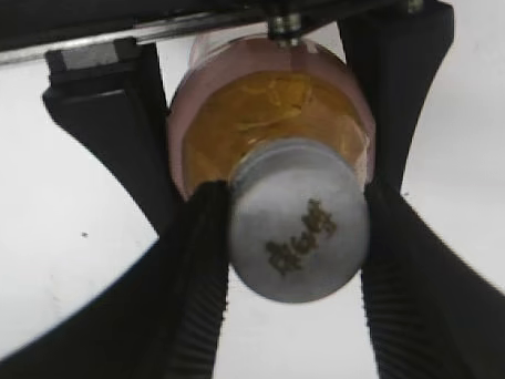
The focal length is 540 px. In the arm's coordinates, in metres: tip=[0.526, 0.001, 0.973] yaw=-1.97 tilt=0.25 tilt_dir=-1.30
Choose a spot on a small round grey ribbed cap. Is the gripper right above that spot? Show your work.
Small round grey ribbed cap: pixel (298, 224)
Spot straight below the gripper: (298, 226)
Gap right in the image ≈ -0.004 m
Gap up in the image ≈ 0.009 m
Image right, in the arm's axes = (cos(yaw), sin(yaw)) = (cos(-1.97), sin(-1.97)) = (-0.389, -0.921)
Image up, in the arm's axes = (-sin(yaw), cos(yaw)) = (0.921, -0.389)
Move = gap right × image right + gap up × image up = -0.004 × (-0.389, -0.921) + 0.009 × (0.921, -0.389) = (0.010, 0.000) m
Target = tip + move = (0.526, 0.001) + (0.010, 0.000) = (0.536, 0.001) m
Distance to move = √(0.010² + 0.000²) = 0.010 m
Lined up (within 0.02 m)? 0.010 < 0.02, so yes
